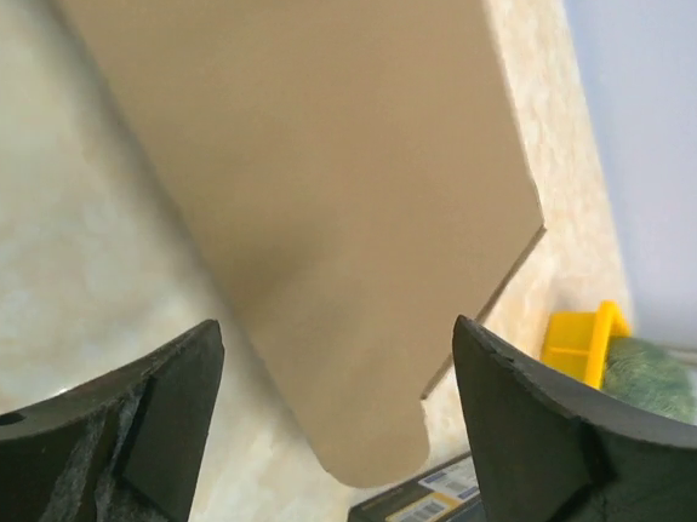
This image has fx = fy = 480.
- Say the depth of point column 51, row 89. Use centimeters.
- Approximately 18.2 centimeters.
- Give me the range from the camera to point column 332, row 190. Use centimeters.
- Approximately 20.4 centimeters.
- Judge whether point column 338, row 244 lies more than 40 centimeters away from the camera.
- No.
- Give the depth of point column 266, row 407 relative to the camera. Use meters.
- Approximately 0.250 meters.
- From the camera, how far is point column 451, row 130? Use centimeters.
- Approximately 26.2 centimeters.
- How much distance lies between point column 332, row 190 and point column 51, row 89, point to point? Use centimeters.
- Approximately 11.6 centimeters.
